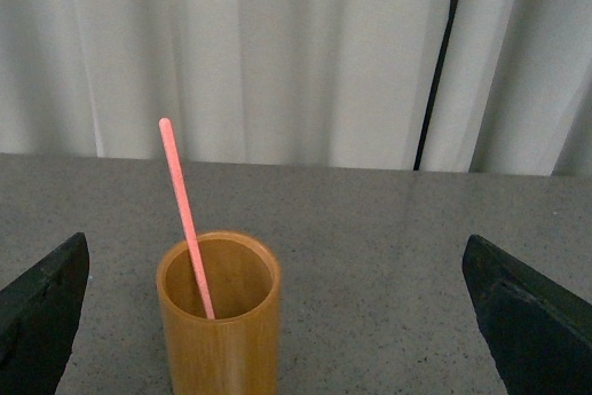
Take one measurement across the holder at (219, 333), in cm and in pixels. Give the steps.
True span ≈ 7.2 cm
Edge pixels: (163, 322), (279, 322)
Span in the image = 279 - 163 = 116 px
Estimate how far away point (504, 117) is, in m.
0.601
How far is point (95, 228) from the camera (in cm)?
52.5
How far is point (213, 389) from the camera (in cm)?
28.6
